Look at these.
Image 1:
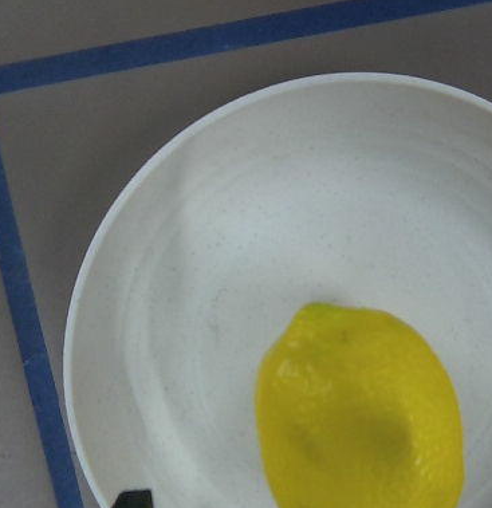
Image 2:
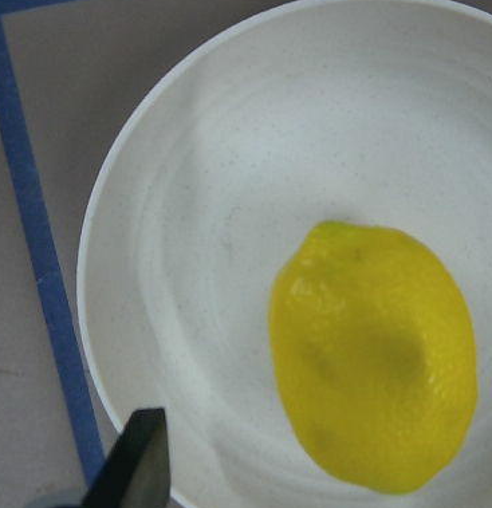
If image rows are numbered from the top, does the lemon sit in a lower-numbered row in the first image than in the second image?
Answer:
no
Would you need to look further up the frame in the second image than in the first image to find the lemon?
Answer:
yes
